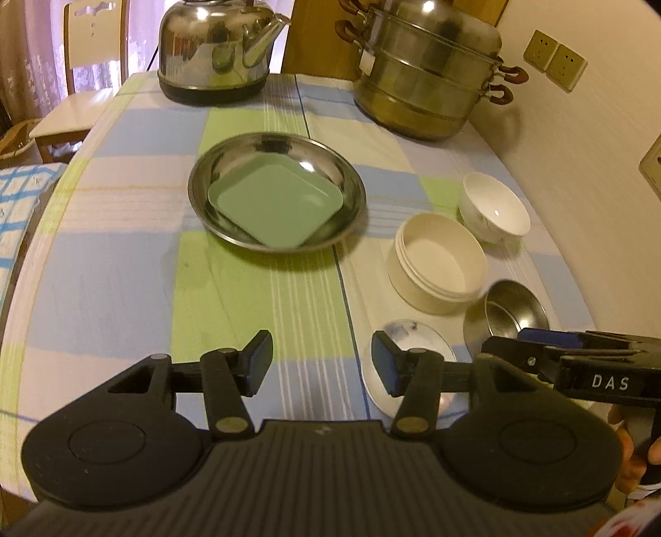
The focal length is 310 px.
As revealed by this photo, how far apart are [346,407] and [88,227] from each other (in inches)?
13.85

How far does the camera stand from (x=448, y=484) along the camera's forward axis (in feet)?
0.14

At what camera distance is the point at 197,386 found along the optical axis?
9.2 cm

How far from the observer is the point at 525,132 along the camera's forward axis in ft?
1.78

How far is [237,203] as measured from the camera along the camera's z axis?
0.36 meters

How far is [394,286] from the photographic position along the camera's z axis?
0.34 meters

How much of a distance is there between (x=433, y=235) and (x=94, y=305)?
408mm

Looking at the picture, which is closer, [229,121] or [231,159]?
[231,159]

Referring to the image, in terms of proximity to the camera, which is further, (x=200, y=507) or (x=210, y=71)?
(x=210, y=71)

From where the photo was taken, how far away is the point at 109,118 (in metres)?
0.41

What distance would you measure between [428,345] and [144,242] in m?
0.32

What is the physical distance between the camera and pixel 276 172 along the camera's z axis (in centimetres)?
40.5

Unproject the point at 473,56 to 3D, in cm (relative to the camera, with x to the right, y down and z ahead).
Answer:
(25.4, -34.8, 39.1)

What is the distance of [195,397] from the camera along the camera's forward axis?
0.749ft

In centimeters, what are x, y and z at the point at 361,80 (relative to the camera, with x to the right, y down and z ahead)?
(7.5, -35.4, 52.5)

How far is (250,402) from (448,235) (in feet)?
1.00

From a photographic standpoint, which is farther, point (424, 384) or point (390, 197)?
point (390, 197)

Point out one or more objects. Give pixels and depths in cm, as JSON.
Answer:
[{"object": "green square plate", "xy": [276, 209], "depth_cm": 36.8}, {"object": "steel dish", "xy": [231, 173], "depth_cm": 37.6}]
